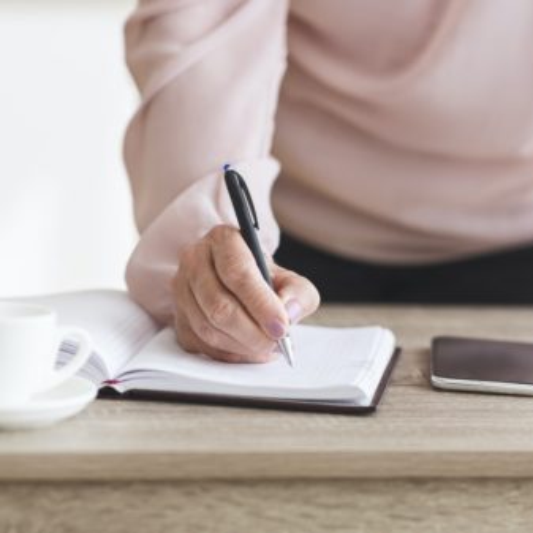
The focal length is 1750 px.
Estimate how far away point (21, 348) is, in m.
0.875
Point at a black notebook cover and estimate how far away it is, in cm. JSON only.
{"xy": [260, 402], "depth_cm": 93.1}
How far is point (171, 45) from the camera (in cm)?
111.4
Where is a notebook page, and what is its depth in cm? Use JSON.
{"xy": [271, 380], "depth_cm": 95.4}
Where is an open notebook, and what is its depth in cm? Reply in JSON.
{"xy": [223, 383], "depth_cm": 94.1}
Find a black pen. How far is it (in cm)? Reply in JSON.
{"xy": [252, 238], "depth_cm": 99.6}
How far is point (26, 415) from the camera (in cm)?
86.7
